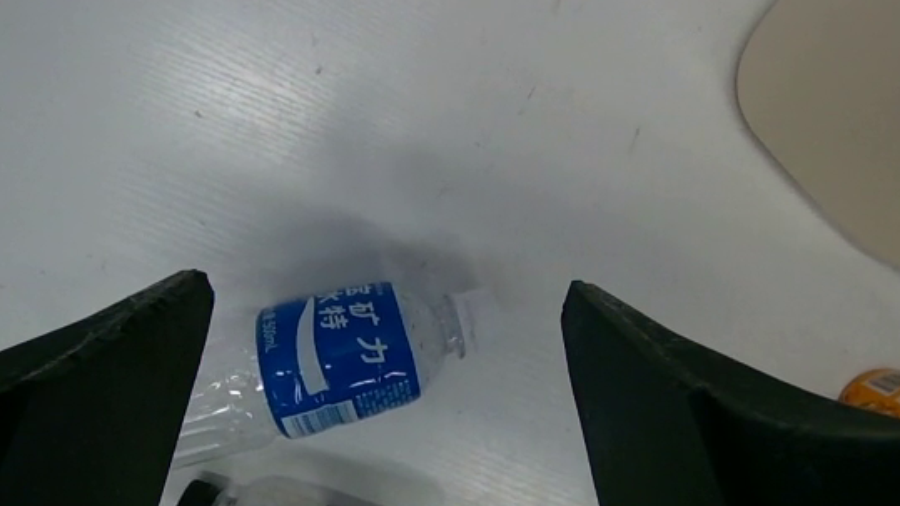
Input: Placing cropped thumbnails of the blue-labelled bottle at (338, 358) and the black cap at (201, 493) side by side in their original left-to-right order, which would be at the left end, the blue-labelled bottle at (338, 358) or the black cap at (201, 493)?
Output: the black cap
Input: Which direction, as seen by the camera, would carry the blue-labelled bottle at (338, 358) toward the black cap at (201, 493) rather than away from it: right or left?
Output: left
